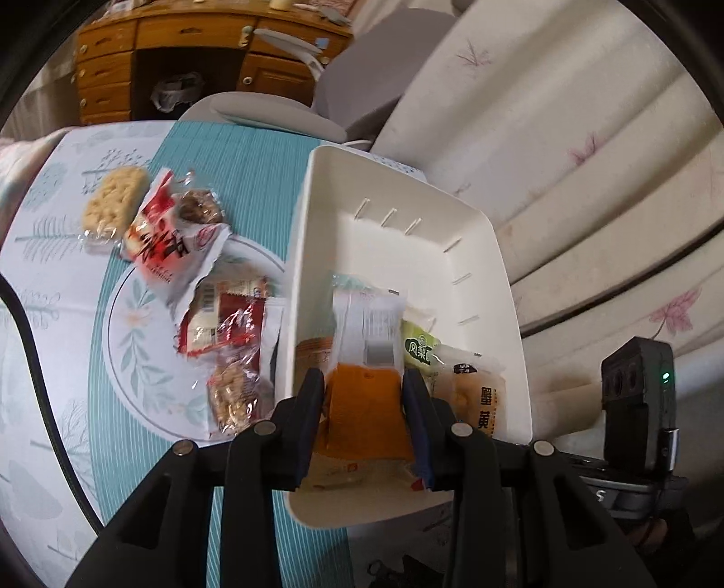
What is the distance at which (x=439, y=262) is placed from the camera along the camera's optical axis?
1.258 ft

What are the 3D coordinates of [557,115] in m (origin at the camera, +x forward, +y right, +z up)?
(0.216, 0.245, 0.236)

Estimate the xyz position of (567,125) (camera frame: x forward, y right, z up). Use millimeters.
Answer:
(207, 246, 214)

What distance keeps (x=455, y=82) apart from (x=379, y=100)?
0.171 meters

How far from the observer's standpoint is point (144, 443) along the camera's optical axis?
0.154 m

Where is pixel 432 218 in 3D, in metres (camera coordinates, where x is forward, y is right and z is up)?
(0.344, 0.095, 0.115)

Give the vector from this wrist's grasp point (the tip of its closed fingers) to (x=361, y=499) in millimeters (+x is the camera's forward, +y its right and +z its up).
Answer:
(40, 1, -108)

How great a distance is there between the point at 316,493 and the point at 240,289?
177 millimetres

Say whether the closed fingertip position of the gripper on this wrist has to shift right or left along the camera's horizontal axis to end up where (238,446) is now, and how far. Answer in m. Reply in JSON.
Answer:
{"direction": "left", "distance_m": 0.035}

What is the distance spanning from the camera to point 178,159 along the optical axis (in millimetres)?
257

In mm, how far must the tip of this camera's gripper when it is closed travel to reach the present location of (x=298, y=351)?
85

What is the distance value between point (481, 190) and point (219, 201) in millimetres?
350

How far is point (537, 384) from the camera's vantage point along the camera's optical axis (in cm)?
26.7

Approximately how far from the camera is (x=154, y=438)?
16.1 cm

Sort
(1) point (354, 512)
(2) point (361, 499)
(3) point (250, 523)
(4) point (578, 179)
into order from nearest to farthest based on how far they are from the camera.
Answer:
(3) point (250, 523) → (1) point (354, 512) → (2) point (361, 499) → (4) point (578, 179)

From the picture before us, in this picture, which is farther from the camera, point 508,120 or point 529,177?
point 508,120

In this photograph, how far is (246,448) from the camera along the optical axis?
67mm

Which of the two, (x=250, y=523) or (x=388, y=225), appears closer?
(x=250, y=523)

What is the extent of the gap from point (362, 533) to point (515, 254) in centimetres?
35.2

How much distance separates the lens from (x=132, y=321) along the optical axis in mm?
185

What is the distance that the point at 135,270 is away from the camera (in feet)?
0.653

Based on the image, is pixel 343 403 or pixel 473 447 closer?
pixel 473 447

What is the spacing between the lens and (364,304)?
6.74 inches

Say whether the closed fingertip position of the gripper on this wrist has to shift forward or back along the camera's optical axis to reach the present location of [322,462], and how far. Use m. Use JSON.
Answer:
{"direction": "forward", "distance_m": 0.055}

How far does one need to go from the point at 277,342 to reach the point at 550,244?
0.301 m

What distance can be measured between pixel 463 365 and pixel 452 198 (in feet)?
0.672

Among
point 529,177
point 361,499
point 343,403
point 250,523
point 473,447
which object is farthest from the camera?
point 529,177
